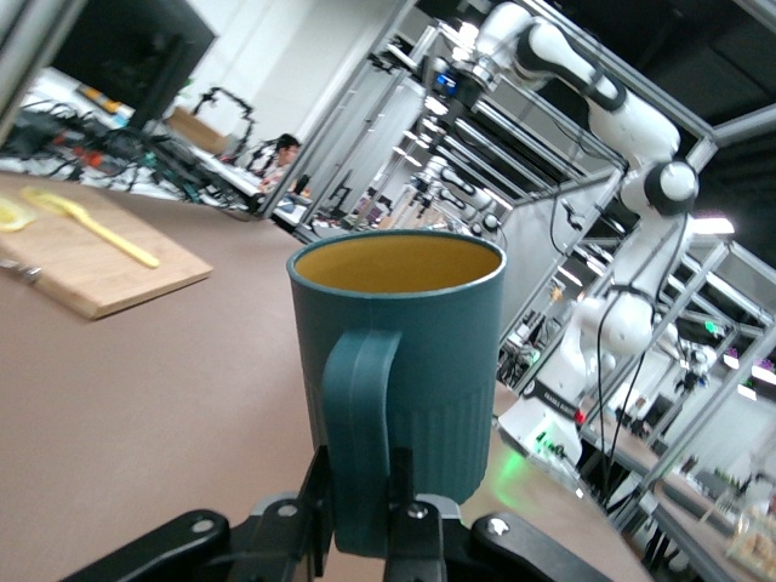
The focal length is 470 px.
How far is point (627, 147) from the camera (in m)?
1.02
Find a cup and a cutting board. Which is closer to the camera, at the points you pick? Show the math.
Cup: pixel (397, 308), depth ≈ 13.5 cm
Cutting board: pixel (87, 273), depth ≈ 48.7 cm
Comparison: 13.5 < 48.7
Closer: cup
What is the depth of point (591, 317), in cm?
103.3
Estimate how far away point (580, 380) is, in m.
1.02
